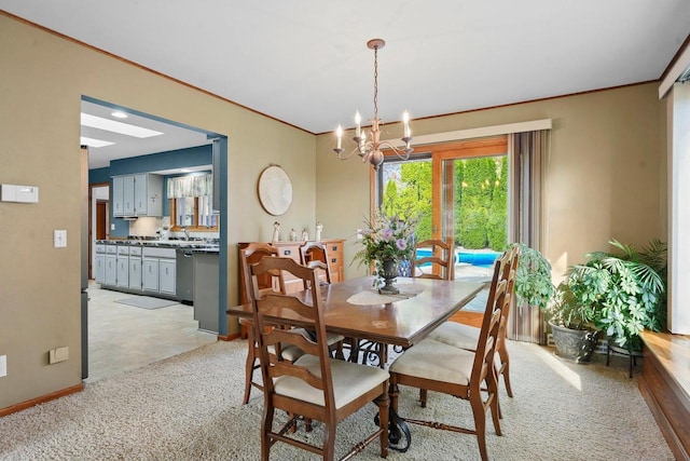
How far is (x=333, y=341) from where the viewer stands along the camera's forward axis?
99.7 inches

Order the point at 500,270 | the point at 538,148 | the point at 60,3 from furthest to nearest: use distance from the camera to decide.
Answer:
the point at 538,148, the point at 60,3, the point at 500,270

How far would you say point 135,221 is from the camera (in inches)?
303

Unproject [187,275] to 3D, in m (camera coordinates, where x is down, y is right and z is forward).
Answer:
(0.70, -2.43, 5.89)

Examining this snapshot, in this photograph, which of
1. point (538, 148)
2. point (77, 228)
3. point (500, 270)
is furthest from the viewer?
point (538, 148)

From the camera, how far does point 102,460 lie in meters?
1.93

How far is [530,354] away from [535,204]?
58.2 inches

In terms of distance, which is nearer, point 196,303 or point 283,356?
point 283,356

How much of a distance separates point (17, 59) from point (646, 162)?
197 inches

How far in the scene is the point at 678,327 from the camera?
288cm

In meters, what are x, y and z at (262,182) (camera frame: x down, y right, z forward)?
(-0.55, -0.96, 4.44)

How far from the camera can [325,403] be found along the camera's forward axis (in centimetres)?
162

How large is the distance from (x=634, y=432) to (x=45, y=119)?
418cm

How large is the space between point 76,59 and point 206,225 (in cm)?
446

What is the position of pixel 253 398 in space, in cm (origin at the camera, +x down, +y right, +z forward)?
(115, -62, 261)

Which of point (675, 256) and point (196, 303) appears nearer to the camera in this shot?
point (675, 256)

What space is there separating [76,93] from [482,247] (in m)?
4.06

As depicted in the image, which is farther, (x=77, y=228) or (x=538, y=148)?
(x=538, y=148)

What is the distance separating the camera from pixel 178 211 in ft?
24.1

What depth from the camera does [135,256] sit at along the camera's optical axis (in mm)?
6586

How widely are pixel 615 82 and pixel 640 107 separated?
1.11ft

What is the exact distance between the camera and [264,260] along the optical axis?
1.69 metres

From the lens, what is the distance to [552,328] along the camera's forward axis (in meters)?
3.60
